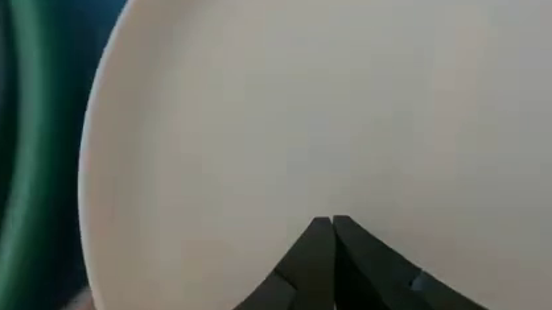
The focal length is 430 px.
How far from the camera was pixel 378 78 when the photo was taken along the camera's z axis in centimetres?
12.4

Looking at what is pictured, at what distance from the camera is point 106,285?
0.121 metres

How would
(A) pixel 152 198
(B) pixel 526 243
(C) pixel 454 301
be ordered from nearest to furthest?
(C) pixel 454 301 → (B) pixel 526 243 → (A) pixel 152 198

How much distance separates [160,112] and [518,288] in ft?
0.366

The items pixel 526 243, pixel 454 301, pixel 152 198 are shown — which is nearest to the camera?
pixel 454 301

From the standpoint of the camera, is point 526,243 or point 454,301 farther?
point 526,243

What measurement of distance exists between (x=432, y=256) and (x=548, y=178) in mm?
36

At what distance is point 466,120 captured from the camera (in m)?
0.116

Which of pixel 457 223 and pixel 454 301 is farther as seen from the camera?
pixel 457 223

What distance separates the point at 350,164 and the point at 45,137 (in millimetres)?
92

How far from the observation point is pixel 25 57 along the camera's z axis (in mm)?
133

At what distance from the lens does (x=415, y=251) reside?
115 mm

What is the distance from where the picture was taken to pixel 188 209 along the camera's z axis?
131 mm

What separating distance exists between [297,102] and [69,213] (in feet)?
0.274

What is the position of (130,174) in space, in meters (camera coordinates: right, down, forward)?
(-0.043, 0.006, 0.129)

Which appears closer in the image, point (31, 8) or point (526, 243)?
point (526, 243)

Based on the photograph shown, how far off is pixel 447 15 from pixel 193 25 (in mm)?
75

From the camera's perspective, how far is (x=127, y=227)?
0.416ft

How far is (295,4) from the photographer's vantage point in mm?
132

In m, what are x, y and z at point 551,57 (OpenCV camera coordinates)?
(0.074, -0.026, 0.112)

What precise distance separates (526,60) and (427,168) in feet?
0.129

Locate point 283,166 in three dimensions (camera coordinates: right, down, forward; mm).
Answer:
(2, 4, 128)

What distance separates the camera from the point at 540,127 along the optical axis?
0.364ft
